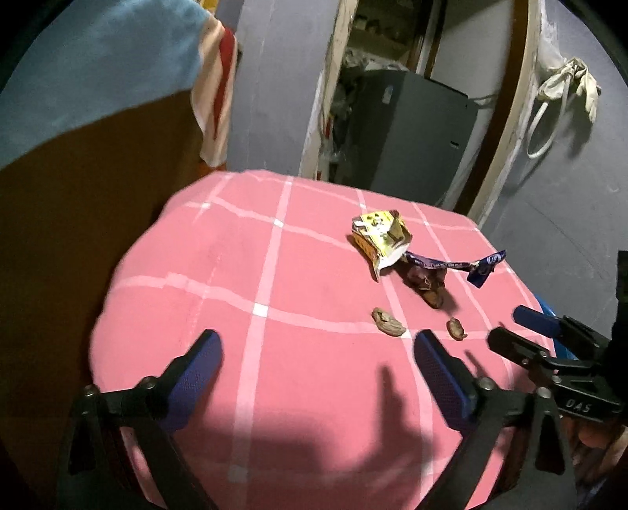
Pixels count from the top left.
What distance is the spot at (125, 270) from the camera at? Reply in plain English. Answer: Close to 145mm.
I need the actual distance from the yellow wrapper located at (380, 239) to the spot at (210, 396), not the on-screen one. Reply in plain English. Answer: Just about 195mm.
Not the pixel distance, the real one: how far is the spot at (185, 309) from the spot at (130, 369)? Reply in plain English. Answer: ~52mm
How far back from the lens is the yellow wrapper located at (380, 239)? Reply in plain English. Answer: 228mm.
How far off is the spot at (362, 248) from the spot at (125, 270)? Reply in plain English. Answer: Around 218mm, point to point.
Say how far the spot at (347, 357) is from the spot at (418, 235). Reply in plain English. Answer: The distance is about 222mm.
